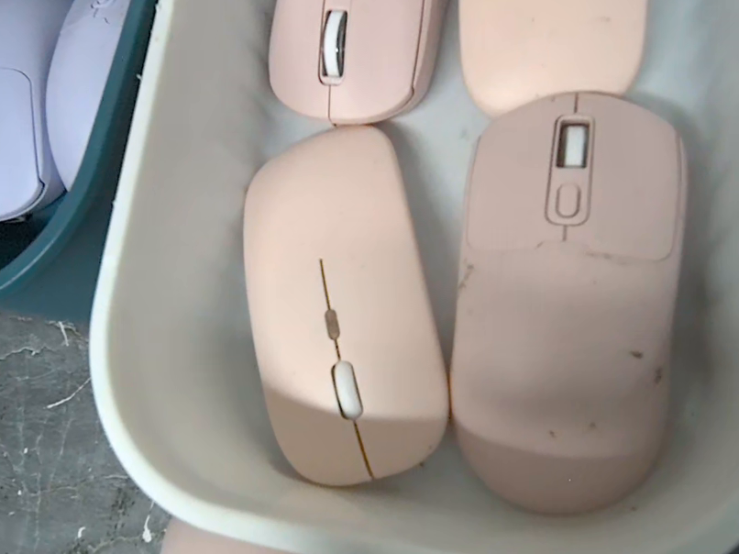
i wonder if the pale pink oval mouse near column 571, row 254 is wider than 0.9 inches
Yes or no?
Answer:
Yes.
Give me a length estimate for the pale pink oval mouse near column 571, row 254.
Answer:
4.0 inches.
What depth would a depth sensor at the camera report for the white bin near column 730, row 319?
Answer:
5.4 inches.
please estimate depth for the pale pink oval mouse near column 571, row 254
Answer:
6.1 inches.
